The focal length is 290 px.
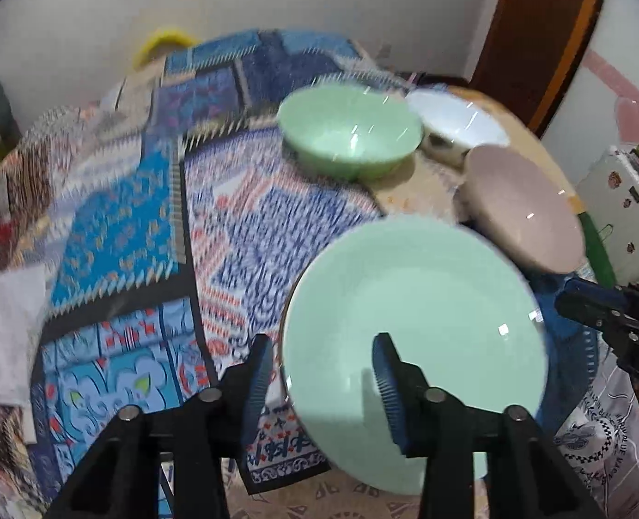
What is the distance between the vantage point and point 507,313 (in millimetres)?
183

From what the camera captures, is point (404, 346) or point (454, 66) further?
point (454, 66)

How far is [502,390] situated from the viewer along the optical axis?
15.6 cm

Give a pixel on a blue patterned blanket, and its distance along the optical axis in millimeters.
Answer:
[139,212], 253 millimeters

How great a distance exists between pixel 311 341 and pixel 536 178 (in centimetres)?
30.6

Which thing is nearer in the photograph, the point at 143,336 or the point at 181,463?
the point at 181,463

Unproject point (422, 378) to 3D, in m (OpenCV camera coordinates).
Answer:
(0.034, 0.039, 0.084)

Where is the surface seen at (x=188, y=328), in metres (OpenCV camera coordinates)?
(-0.100, 0.051, 0.194)

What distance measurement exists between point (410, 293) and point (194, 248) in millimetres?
183

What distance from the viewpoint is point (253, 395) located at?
0.263 ft

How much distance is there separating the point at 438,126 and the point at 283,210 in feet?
0.88

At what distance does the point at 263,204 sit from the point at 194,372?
0.500 feet

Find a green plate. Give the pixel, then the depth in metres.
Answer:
(416, 341), 0.182 metres

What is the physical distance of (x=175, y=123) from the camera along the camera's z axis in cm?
43.8

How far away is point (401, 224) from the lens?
0.21 metres

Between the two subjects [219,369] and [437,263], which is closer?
[219,369]

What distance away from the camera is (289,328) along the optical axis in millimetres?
166

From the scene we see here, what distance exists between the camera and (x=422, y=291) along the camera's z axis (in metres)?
0.20

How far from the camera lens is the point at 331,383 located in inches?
6.19
